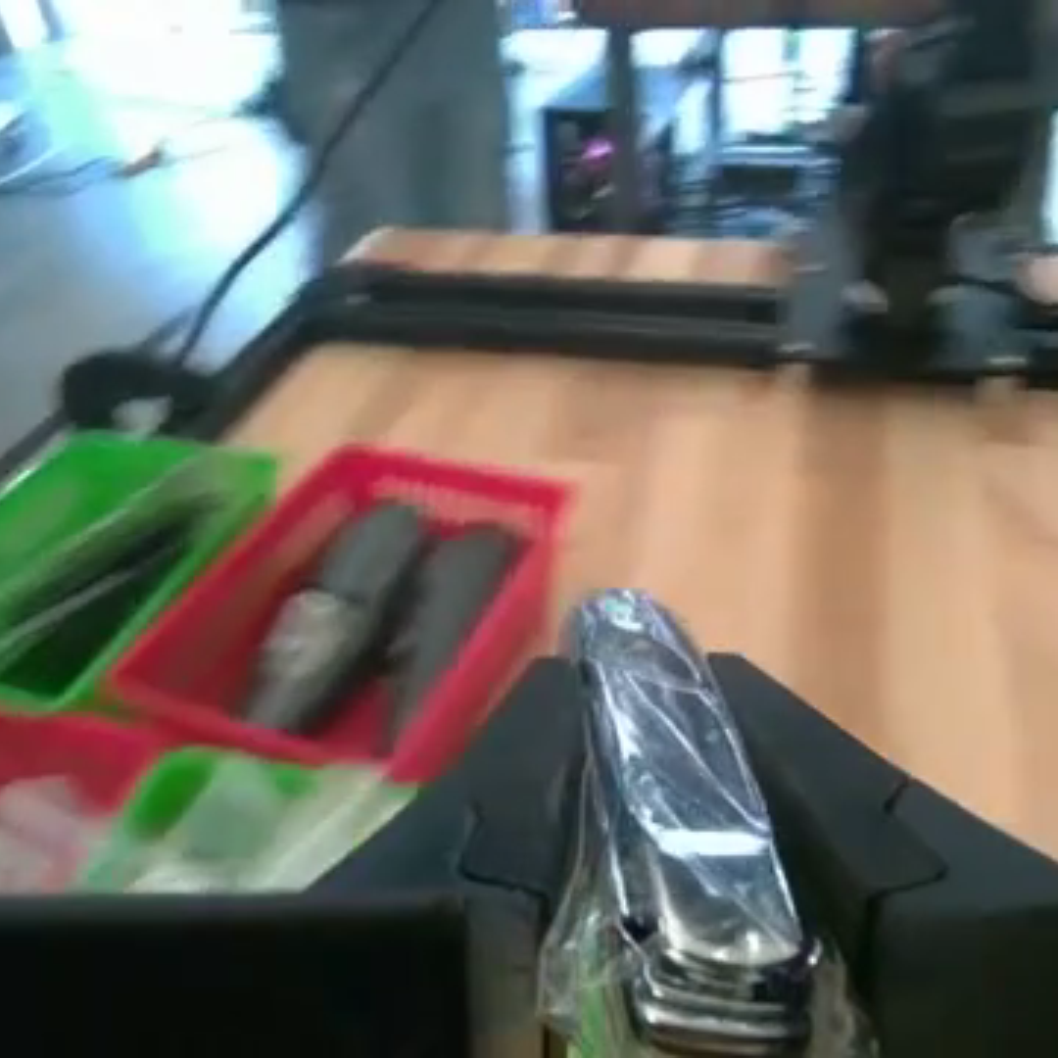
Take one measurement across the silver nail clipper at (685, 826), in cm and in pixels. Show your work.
True size ≈ 1.4 cm
Endpoints: (598, 850), (763, 805)
Apparent size = √((763 - 598)² + (850 - 805)²) = 171 px
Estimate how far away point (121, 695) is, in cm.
30.4
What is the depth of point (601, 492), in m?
0.473
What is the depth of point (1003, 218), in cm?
48.9
